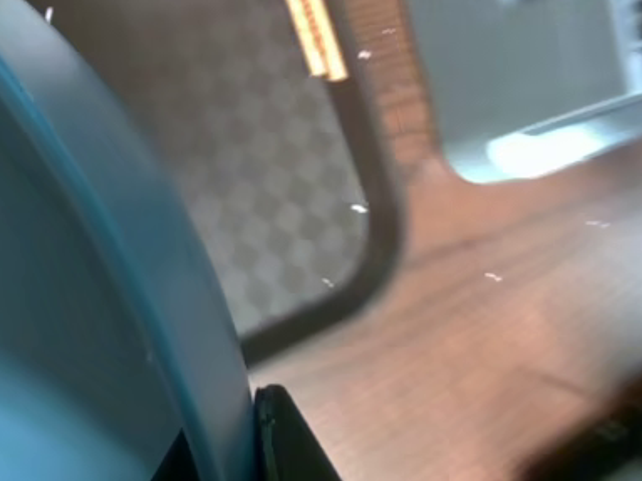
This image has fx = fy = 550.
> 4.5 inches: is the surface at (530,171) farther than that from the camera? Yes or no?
Yes
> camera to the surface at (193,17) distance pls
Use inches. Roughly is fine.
9 inches
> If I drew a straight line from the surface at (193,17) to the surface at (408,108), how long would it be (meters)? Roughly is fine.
0.11 meters
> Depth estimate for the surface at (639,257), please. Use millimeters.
358 millimeters
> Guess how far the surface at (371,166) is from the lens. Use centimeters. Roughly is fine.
26 centimeters
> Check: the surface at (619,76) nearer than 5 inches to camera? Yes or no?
No
